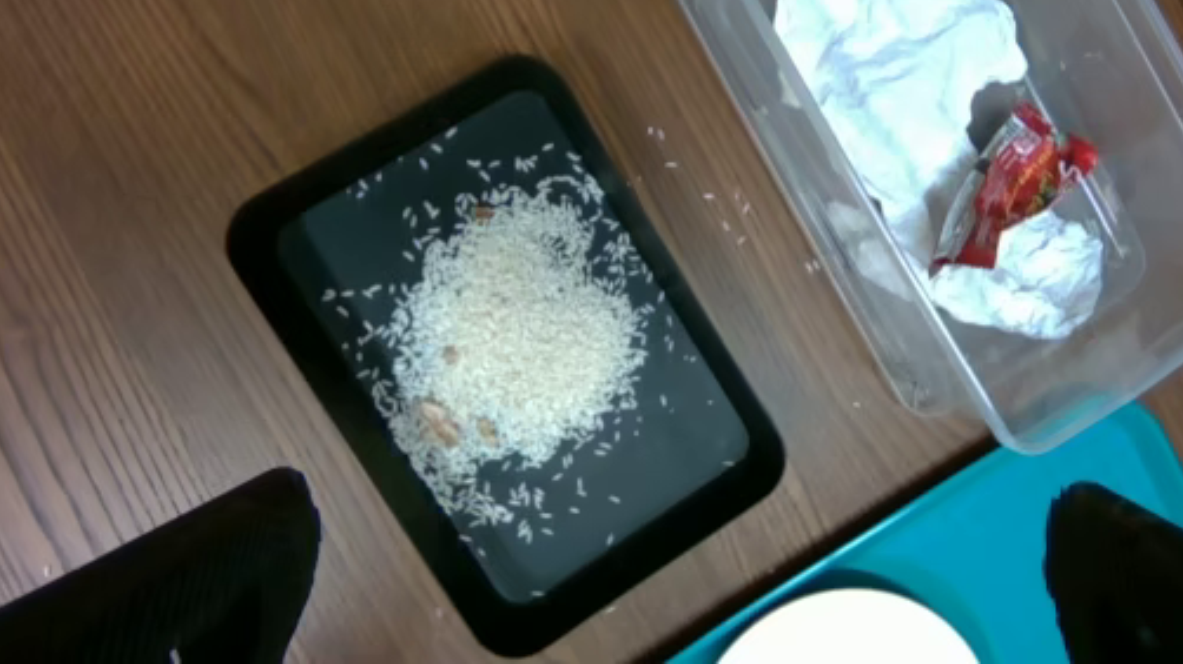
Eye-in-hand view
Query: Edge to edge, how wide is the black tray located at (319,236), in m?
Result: 0.200 m
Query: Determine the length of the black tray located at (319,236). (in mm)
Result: 290 mm
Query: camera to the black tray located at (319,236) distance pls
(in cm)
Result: 40.8 cm
